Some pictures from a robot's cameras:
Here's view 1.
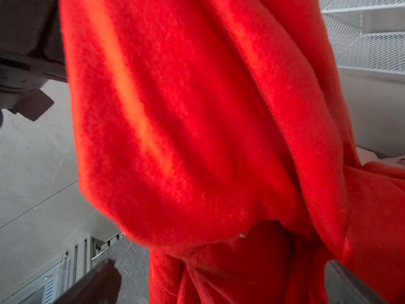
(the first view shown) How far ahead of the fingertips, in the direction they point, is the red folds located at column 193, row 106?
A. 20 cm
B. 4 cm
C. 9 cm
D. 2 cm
D. 2 cm
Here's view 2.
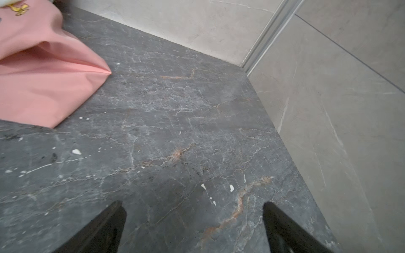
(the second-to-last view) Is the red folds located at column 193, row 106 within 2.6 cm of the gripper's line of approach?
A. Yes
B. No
B. No
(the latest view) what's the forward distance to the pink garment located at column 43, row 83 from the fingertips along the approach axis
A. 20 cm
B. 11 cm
B. 11 cm
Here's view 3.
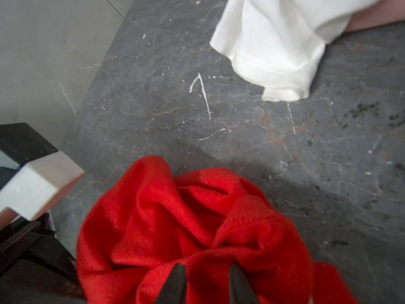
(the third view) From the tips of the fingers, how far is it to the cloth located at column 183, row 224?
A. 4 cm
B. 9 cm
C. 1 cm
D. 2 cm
A. 4 cm
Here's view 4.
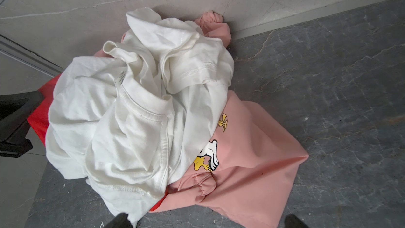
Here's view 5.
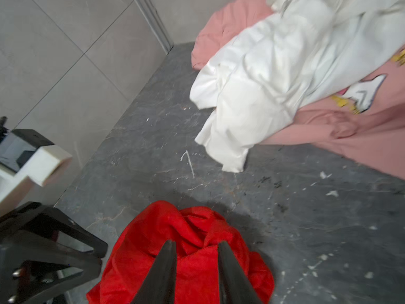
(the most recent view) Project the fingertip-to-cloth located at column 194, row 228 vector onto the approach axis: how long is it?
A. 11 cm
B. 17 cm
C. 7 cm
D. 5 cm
A. 11 cm
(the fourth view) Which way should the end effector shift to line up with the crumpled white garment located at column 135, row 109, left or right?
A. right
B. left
B. left
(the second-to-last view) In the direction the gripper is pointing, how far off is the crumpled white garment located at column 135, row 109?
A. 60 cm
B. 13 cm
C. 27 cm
B. 13 cm
